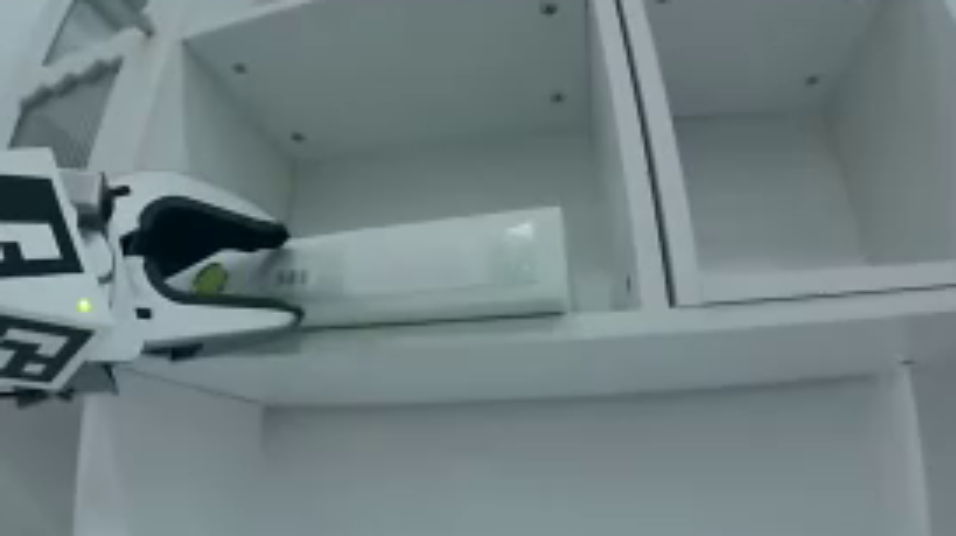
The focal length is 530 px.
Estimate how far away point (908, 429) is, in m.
0.43
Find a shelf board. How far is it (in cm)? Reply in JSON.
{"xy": [824, 324], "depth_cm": 26.5}
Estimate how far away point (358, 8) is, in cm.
43.8
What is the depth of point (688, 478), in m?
0.46
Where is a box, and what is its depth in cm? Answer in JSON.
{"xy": [442, 257], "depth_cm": 30.0}
